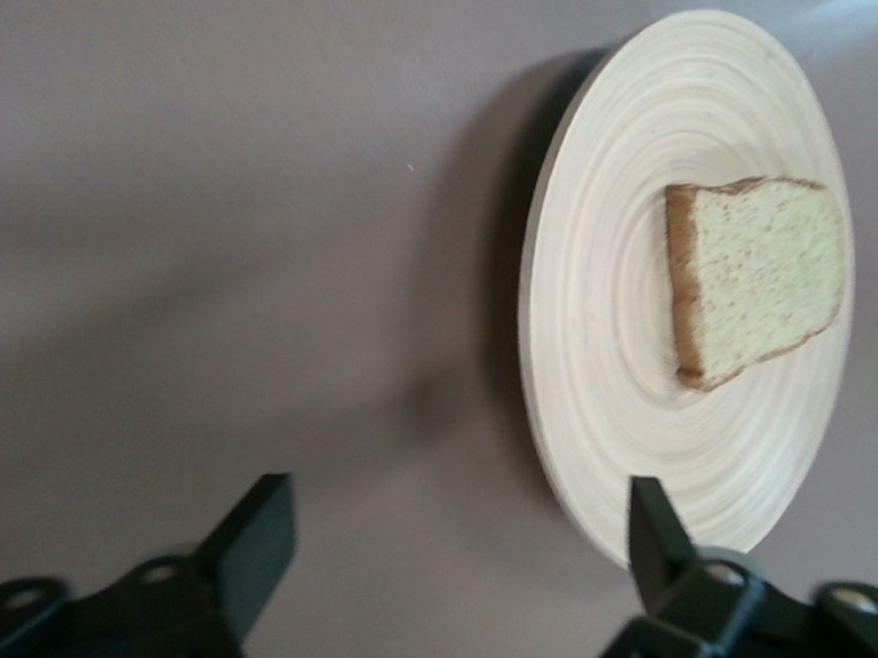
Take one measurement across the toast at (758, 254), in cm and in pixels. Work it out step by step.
Physical size ≈ 11.0 cm
Edge pixels: (753, 180), (766, 359)
Size in the image = √((766 − 753)² + (359 − 180)²) = 179 px
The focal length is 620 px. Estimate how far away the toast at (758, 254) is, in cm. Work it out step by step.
Depth = focal length × physical size ÷ size in the image = 620 × 11.0 ÷ 179 = 38.1 cm
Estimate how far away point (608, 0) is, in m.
0.328
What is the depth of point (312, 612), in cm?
23.0
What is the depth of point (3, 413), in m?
0.169
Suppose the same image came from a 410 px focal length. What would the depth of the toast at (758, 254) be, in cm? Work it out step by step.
Depth = focal length × physical size ÷ size in the image = 410 × 11.0 ÷ 179 = 25.2 cm
